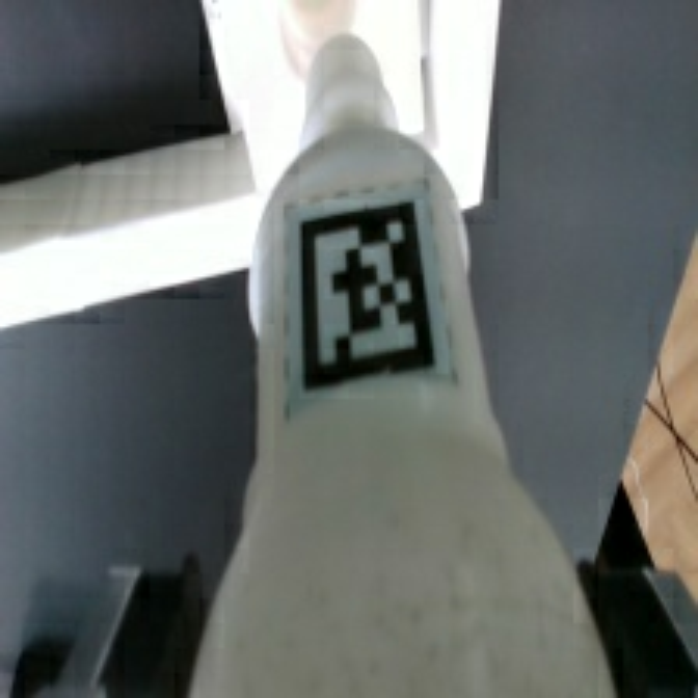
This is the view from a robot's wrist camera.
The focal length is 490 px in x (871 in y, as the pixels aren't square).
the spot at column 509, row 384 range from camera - 307 millimetres
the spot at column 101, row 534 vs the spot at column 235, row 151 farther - the spot at column 101, row 534
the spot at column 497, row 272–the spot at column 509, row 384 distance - 55 millimetres
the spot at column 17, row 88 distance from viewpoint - 195 millimetres
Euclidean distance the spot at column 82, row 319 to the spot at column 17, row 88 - 68 millimetres
